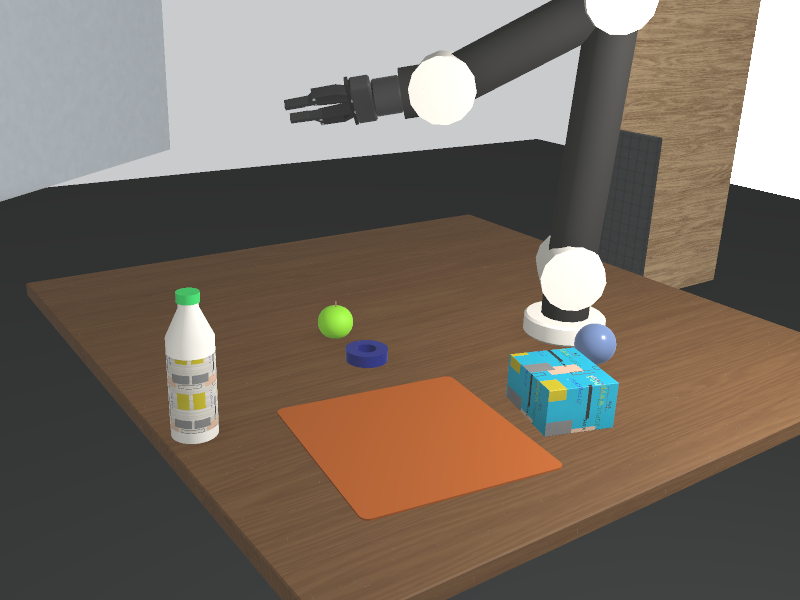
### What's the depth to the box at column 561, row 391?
3.8 feet.

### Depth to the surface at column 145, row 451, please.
It's roughly 7.7 feet from the lens.

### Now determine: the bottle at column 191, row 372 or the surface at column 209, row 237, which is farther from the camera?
The surface at column 209, row 237 lies farther out.

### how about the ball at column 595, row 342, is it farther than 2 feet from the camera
yes

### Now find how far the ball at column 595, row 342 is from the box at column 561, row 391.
My estimate is 0.8 feet.

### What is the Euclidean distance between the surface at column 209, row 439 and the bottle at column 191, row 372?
Around 0.3 feet, point to point.

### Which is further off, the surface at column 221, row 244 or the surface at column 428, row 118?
The surface at column 221, row 244 is the more distant one.

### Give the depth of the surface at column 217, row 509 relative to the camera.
Roughly 3.3 feet from the viewpoint.

